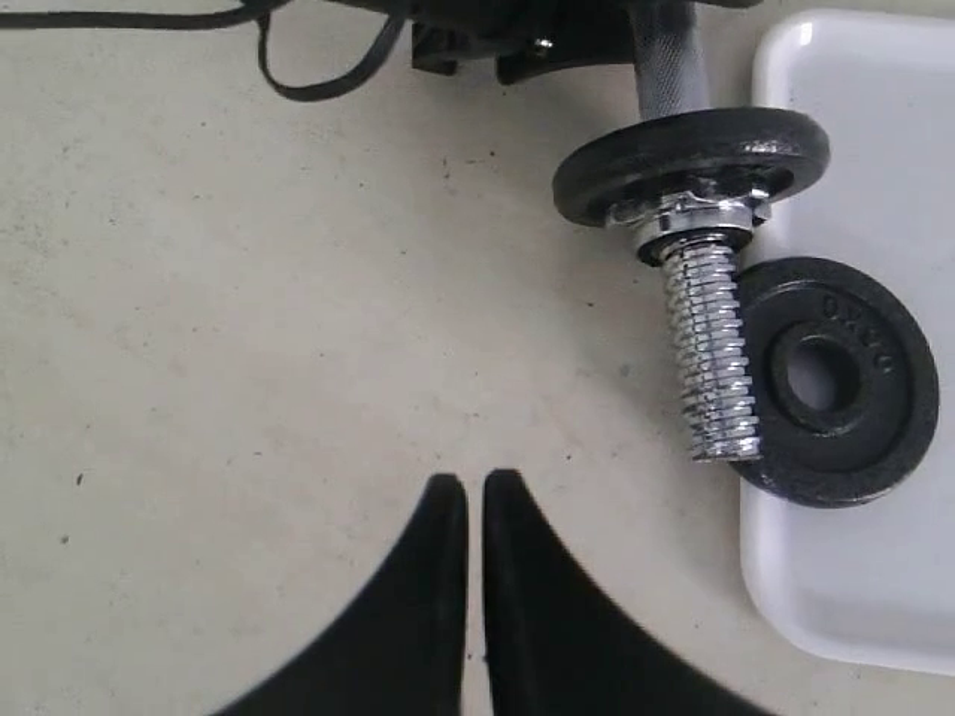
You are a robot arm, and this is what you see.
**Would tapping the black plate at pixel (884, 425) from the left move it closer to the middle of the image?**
No

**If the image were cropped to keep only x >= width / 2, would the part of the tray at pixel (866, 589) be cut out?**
No

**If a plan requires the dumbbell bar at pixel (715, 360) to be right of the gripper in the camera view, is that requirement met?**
Yes

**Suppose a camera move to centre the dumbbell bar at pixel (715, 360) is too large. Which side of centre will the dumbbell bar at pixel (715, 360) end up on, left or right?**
Left

